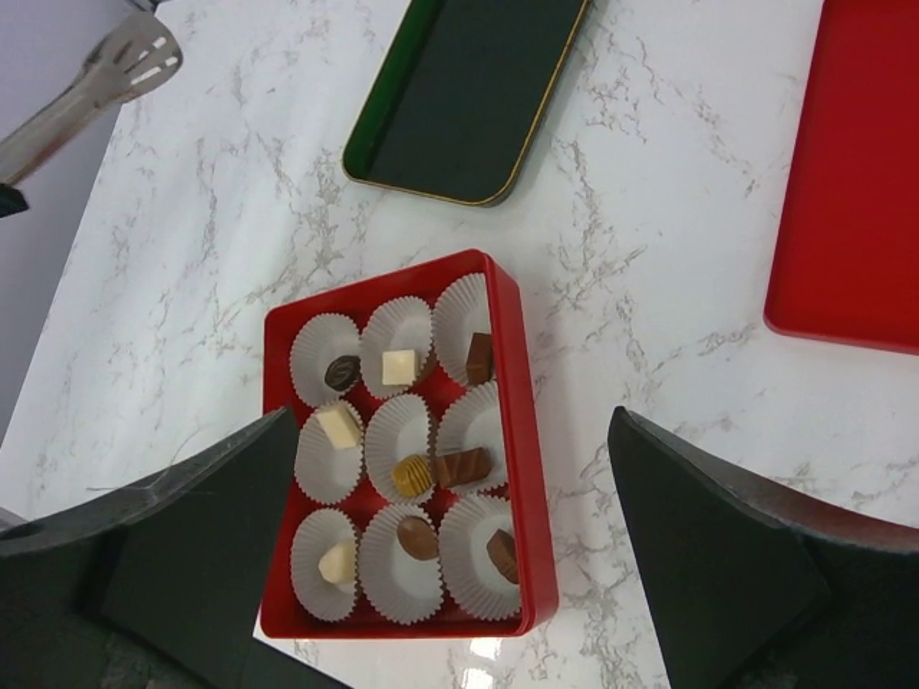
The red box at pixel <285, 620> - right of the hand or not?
no
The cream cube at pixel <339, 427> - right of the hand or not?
no
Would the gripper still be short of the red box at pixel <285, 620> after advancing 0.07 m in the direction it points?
no
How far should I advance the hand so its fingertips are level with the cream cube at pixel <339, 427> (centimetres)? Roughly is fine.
16 cm
